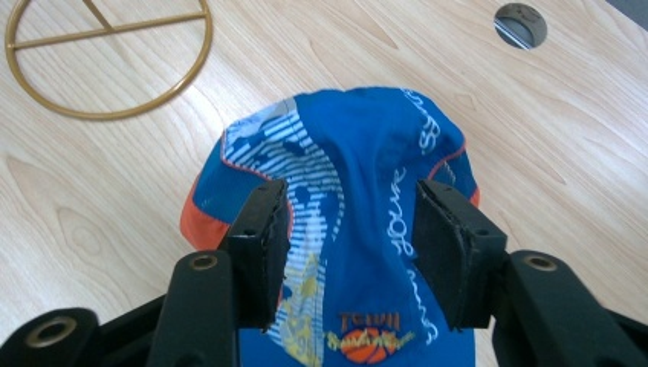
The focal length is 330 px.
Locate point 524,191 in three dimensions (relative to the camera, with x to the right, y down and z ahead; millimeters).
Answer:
(159, 7, 260)

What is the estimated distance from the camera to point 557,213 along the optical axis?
25.7cm

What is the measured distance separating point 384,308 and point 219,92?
20.4 centimetres

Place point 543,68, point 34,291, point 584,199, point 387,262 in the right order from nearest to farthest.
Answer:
point 387,262, point 34,291, point 584,199, point 543,68

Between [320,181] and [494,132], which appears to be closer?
[320,181]

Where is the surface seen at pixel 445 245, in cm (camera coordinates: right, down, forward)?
(2.9, 1.5, 7.9)

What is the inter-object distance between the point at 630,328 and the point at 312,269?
0.379ft

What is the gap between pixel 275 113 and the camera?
0.155 m

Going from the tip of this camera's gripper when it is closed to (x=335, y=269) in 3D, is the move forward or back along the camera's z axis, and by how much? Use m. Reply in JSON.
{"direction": "forward", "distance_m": 0.039}

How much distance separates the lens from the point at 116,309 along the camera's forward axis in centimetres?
22.1

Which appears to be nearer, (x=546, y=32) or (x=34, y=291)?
(x=34, y=291)

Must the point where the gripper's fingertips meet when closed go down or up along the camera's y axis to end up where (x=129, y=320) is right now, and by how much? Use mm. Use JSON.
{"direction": "down", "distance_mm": 19}

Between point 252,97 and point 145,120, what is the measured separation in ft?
0.274

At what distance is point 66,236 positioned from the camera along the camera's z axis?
23.0cm

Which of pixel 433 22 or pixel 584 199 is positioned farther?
pixel 433 22

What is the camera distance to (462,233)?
0.241 feet

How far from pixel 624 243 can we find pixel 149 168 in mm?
366

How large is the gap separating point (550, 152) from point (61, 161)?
38.0 cm

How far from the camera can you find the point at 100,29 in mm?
271

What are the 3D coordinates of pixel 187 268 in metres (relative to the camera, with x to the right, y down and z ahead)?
(-0.027, 0.017, 0.066)

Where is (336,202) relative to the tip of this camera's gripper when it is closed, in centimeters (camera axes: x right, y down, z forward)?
(-0.3, 0.2, 3.7)

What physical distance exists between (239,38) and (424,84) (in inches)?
6.30

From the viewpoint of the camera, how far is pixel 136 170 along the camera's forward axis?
0.802ft

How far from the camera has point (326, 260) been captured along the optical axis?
6.02 inches

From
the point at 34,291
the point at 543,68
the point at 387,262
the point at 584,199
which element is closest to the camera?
the point at 387,262

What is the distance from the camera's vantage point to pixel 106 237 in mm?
232

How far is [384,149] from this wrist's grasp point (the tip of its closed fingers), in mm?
43
